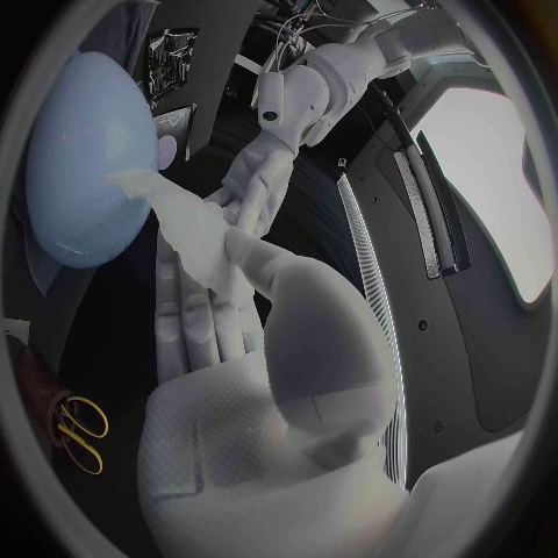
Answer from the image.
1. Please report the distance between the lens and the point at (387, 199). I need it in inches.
From the lens, the point at (387, 199) is about 57.2 inches away.
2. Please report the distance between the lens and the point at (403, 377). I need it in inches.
From the lens, the point at (403, 377) is about 35.5 inches away.
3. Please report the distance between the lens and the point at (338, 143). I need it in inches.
From the lens, the point at (338, 143) is about 84.3 inches away.
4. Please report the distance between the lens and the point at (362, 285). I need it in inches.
From the lens, the point at (362, 285) is about 57.6 inches away.
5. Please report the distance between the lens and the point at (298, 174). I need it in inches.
From the lens, the point at (298, 174) is about 68.3 inches away.
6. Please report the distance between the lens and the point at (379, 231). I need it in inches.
From the lens, the point at (379, 231) is about 59.3 inches away.
